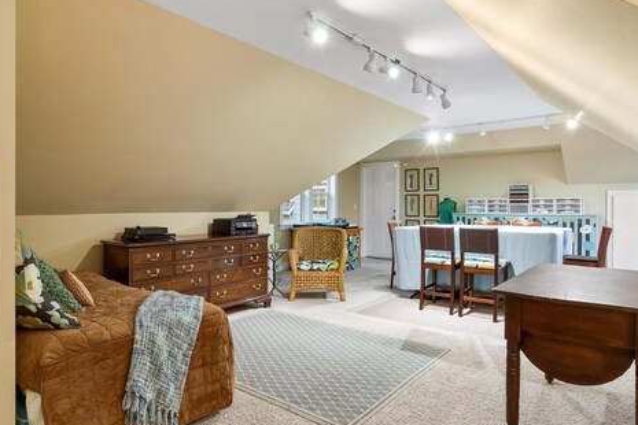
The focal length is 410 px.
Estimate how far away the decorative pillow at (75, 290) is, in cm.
256.2
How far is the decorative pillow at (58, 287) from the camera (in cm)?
233.6
